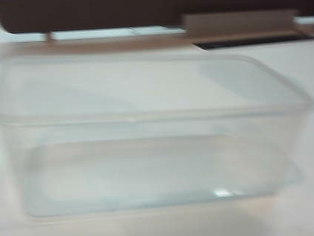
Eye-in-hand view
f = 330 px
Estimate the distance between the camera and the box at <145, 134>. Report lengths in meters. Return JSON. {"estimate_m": 0.435}
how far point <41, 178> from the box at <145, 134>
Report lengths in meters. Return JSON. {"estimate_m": 0.148}
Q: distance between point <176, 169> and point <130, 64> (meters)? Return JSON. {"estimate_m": 0.130}
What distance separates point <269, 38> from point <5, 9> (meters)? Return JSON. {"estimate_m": 0.629}
